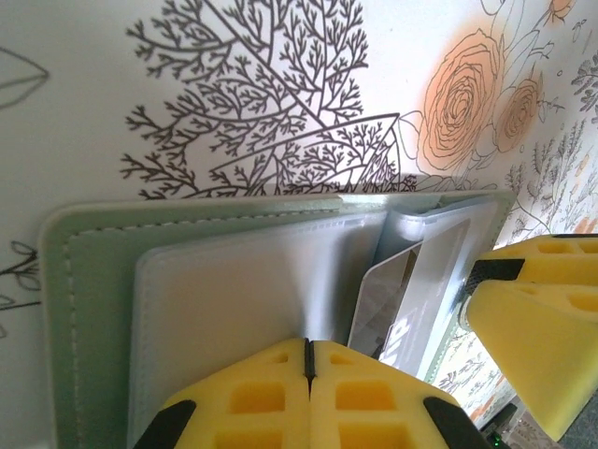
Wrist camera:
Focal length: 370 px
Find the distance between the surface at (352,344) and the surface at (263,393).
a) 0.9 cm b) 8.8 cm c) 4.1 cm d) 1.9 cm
c
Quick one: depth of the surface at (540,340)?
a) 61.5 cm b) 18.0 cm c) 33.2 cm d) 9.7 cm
d
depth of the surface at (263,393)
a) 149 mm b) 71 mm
b
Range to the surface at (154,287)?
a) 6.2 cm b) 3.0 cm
a
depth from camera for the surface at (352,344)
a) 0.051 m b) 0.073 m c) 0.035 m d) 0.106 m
d
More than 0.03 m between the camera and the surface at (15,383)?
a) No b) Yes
b
